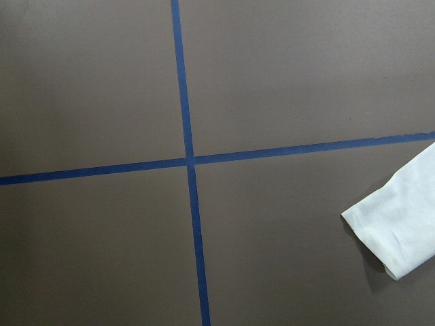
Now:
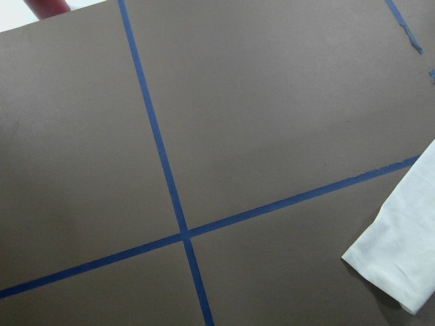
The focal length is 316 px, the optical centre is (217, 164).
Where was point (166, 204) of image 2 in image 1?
[176, 125]
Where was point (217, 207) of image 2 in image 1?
[229, 140]
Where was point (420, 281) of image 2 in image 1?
[411, 251]
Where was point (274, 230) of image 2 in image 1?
[281, 174]
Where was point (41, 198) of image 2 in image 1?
[45, 92]
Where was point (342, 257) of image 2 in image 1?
[342, 214]
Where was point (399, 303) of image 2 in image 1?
[385, 267]
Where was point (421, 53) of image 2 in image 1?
out of view
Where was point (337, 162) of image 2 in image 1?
[362, 119]
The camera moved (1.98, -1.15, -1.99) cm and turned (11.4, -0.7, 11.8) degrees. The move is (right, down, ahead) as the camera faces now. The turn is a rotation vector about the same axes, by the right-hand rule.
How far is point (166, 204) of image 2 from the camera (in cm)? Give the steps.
Match in image 1: (176, 125)
Lens distortion: small
Without the rotation = (176, 125) rotated by (-11.4, 0.7, -11.8) degrees = (179, 196)
Shift in x = 179 - 166 = 13 px
Pixels from centre = 179 - 217 = -38 px
Depth = (focal length * move right - pixels from centre * move ahead) / shift = (316 * 1.98 - (-38) * (-1.99)) / 13 = (625.68 - 75.62) / 13 = 550.06 / 13 = 42.3 cm
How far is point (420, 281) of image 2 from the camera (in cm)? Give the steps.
Match in image 1: (411, 251)
Lens distortion: small
Without the rotation = (411, 251) rotated by (-11.4, 0.7, -11.8) degrees = (451, 277)
Shift in x = 451 - 420 = 31 px
Pixels from centre = 451 - 217 = 234 px
Depth = (focal length * move right - pixels from centre * move ahead) / shift = (316 * 1.98 - 234 * (-1.99)) / 31 = (625.68 - (-465.66)) / 31 = 1091.34 / 31 = 35.2 cm
